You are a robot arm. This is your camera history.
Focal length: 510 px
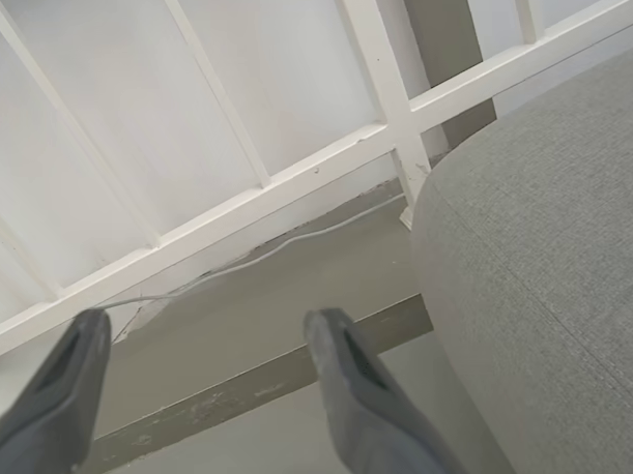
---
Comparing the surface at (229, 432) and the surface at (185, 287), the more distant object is the surface at (185, 287).
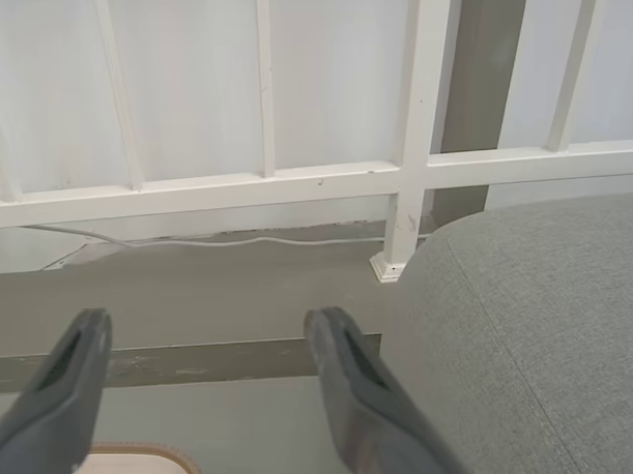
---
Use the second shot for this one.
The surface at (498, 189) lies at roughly 1065mm from the camera.
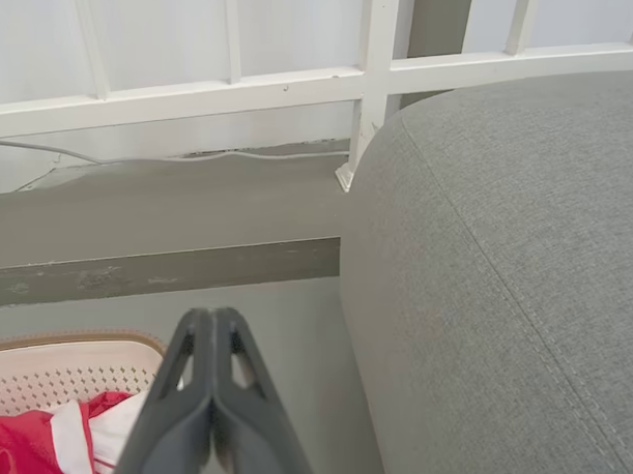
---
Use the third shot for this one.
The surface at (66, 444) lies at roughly 448mm from the camera.
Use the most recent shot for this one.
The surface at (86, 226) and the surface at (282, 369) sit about 406mm from each other.
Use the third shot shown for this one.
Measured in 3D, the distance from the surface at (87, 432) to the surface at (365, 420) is 309mm.
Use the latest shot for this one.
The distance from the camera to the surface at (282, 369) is 644mm.
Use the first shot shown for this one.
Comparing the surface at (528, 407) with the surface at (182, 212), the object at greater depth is the surface at (182, 212).
